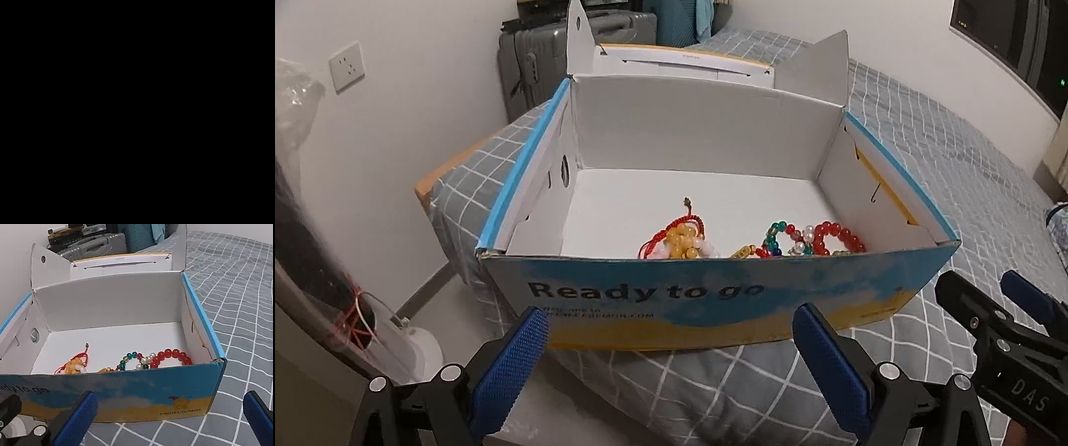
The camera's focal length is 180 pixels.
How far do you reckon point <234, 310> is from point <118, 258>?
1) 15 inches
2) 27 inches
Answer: 1)
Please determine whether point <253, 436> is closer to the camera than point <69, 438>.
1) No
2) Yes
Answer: 1)
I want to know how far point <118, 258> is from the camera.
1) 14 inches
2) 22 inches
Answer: 2)
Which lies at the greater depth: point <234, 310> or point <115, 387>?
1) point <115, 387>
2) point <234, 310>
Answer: 2)
